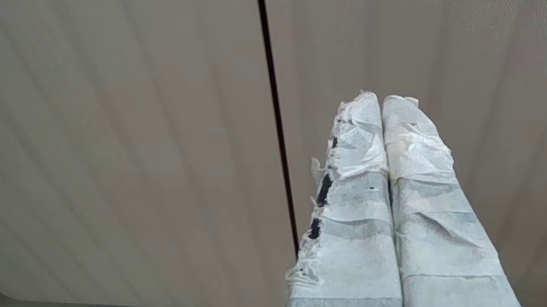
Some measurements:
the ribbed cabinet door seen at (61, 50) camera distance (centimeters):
37
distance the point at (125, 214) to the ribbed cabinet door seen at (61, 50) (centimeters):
21
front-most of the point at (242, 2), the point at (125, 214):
point at (242, 2)
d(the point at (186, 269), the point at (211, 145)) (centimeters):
25
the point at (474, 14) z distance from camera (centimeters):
29
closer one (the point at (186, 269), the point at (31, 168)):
point at (31, 168)
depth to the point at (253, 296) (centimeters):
67
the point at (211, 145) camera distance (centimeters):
43
